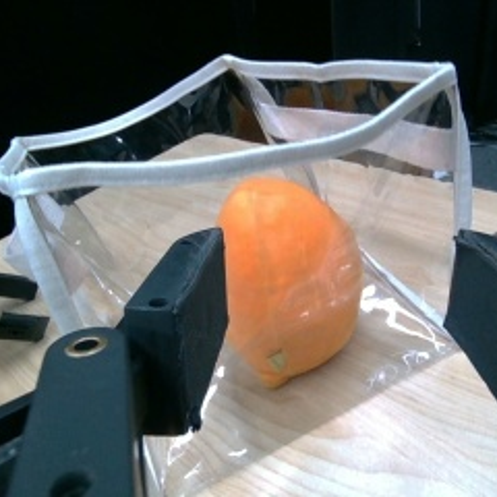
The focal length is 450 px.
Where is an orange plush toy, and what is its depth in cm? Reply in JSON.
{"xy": [295, 266], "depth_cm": 28.0}
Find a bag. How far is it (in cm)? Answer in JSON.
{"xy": [276, 129], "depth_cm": 35.4}
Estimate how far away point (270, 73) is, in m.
0.315
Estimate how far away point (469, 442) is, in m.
0.284
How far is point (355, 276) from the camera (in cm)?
31.0
